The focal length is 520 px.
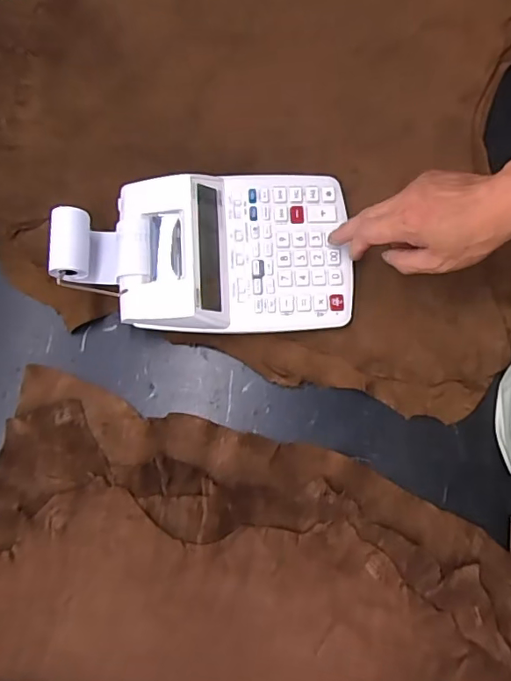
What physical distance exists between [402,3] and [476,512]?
22.44 inches

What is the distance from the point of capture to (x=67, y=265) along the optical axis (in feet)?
1.522

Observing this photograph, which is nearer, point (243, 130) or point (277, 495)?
point (277, 495)

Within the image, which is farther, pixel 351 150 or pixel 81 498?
pixel 351 150

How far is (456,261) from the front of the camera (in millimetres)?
424

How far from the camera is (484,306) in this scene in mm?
518

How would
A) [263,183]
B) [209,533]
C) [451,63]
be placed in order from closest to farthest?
[209,533], [263,183], [451,63]

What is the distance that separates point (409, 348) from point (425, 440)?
9.0 cm

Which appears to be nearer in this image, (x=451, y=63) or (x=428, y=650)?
(x=428, y=650)

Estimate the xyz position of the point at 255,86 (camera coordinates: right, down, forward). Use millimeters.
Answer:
(0, -283, 575)

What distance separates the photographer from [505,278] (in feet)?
1.707

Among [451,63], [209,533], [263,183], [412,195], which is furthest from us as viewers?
[451,63]

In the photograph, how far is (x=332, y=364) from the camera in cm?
50.8

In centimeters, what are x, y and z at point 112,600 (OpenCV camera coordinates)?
(-12.9, 23.6, 46.9)

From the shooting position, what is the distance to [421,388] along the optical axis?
50.3 centimetres

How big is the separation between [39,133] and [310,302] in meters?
0.356

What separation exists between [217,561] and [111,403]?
181 mm

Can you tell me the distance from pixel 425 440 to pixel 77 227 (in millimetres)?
384

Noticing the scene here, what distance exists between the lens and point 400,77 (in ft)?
1.908

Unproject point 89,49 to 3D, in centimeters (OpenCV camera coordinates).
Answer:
(-18.9, -33.3, 59.1)

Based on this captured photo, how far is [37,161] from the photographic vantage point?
1.860 ft

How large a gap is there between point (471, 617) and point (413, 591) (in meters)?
0.054

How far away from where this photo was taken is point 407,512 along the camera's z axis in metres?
0.484
